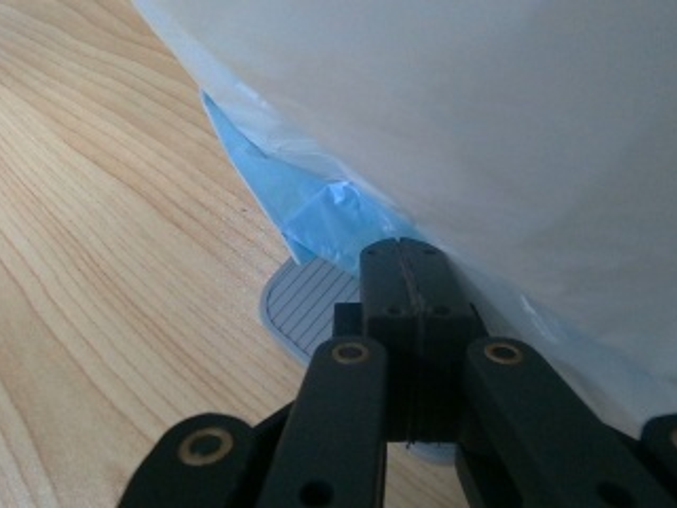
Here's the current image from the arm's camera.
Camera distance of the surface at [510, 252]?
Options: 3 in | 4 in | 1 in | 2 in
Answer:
4 in
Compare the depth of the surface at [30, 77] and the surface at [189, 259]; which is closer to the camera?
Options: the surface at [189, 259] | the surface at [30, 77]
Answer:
the surface at [189, 259]
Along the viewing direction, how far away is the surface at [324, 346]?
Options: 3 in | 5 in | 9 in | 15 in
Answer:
3 in
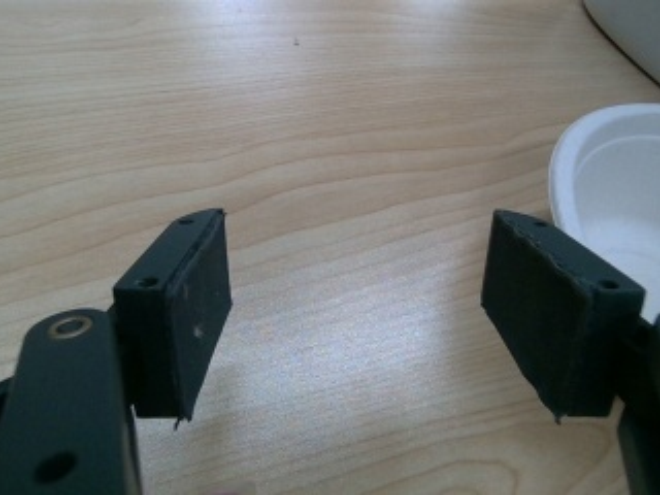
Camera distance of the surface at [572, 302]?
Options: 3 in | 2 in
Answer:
3 in
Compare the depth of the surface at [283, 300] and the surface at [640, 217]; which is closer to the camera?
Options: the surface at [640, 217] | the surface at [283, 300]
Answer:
the surface at [283, 300]
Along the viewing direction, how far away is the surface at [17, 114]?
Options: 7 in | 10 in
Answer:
7 in
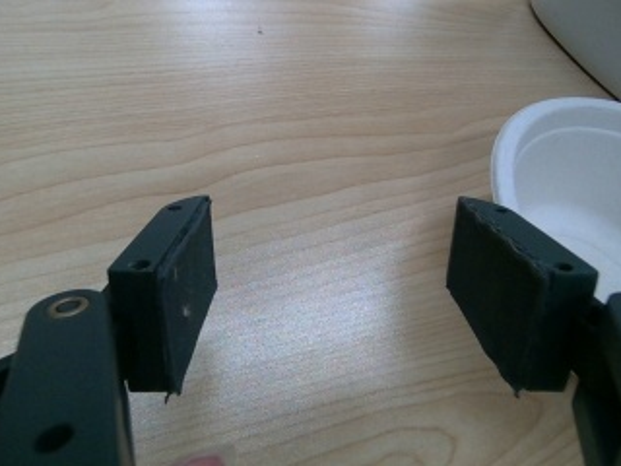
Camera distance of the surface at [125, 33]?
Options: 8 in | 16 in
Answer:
8 in
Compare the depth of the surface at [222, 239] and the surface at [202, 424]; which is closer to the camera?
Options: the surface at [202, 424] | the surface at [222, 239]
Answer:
the surface at [202, 424]
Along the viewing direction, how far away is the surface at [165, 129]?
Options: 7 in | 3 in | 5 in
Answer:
7 in
